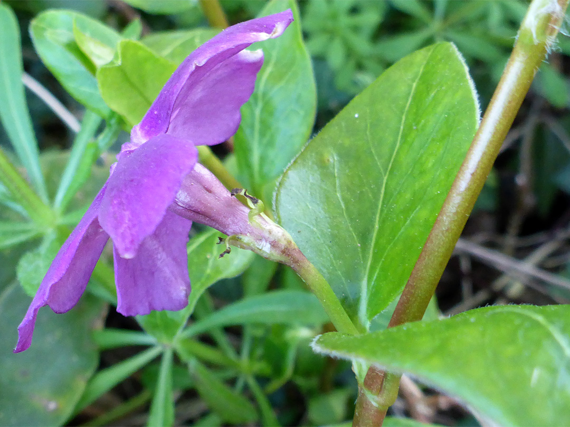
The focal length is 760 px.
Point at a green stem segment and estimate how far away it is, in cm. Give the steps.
Location: (323, 293)
Opposite edges: (296, 251), (353, 333)
Size in the image = sqrt((353 - 296)^2 + (333 - 251)^2) = 100 px
Real size ≈ 1.0 cm
Depth = focal length * real size / size in the image = 760 * 1.0 / 100 = 7.6 cm
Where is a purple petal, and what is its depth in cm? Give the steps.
Location: (67, 272)
Opposite edges: (18, 351), (105, 185)
Size in the image = sqrt((105 - 18)^2 + (351 - 185)^2) = 187 px
Real size ≈ 1.9 cm
Depth = focal length * real size / size in the image = 760 * 1.9 / 187 = 7.7 cm
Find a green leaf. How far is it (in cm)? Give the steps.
Location: (380, 177)
Opposite edges: (330, 282), (448, 45)
Size in the image = sqrt((448 - 330)^2 + (282 - 45)^2) = 265 px
Real size ≈ 3.1 cm
Depth = focal length * real size / size in the image = 760 * 3.1 / 265 = 8.9 cm
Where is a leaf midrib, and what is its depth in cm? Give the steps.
Location: (374, 234)
Opposite edges: (361, 321), (434, 48)
Size in the image = sqrt((434 - 361)^2 + (321 - 48)^2) = 283 px
Real size ≈ 3.3 cm
Depth = focal length * real size / size in the image = 760 * 3.3 / 283 = 8.9 cm
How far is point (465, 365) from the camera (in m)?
0.06
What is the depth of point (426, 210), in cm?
8.4
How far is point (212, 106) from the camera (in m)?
0.08
